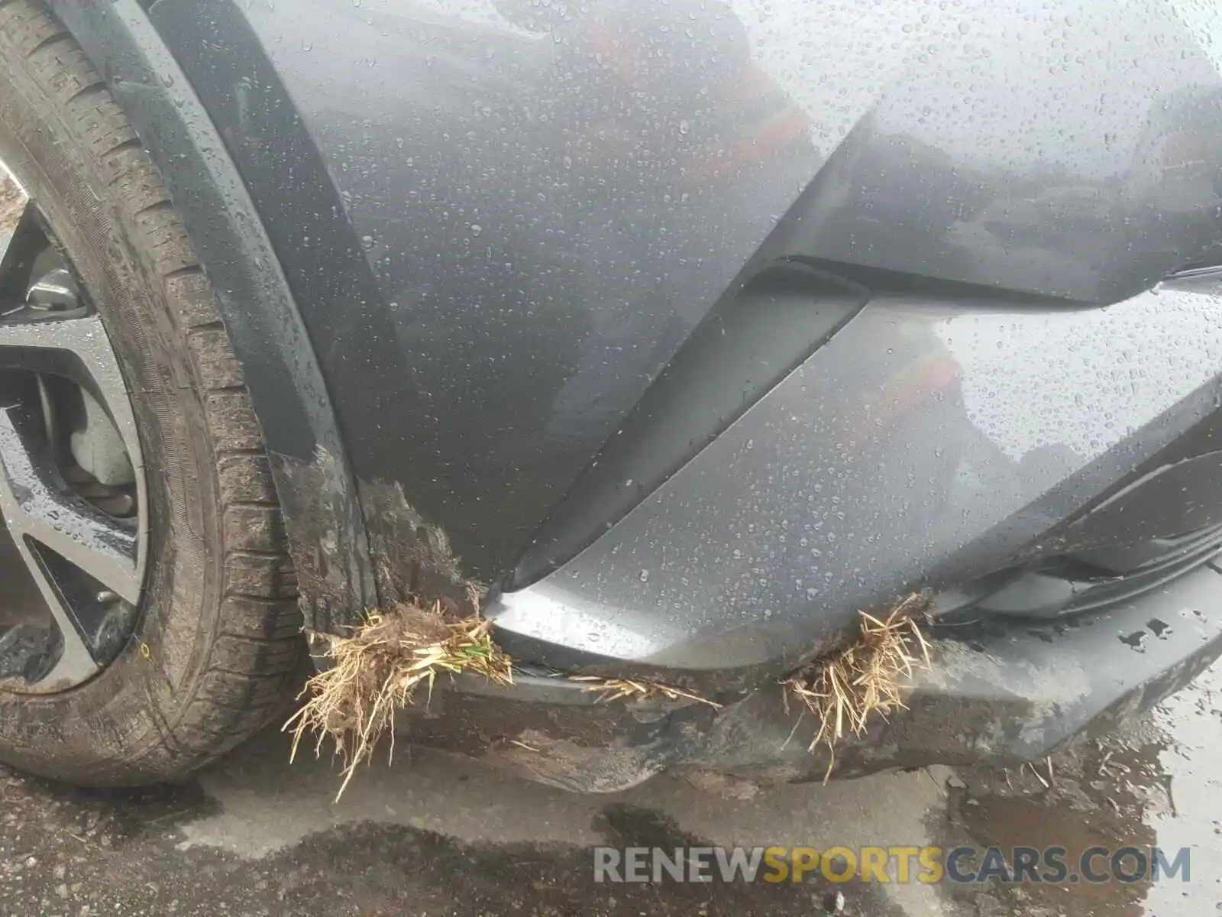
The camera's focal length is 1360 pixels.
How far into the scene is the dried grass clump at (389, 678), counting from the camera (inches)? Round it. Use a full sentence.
The depth of the dried grass clump at (389, 678) is 36 in.
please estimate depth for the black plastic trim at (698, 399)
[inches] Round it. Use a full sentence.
The picture puts the black plastic trim at (698, 399) at a depth of 34 in.
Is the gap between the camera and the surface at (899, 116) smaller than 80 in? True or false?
true
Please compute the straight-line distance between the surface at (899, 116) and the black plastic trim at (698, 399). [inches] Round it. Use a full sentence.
Going straight from the surface at (899, 116) to the black plastic trim at (698, 399) covers 8 in.
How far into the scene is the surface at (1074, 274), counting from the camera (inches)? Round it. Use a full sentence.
The distance between the lens and the surface at (1074, 274) is 34 in.
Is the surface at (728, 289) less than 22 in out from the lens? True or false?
false
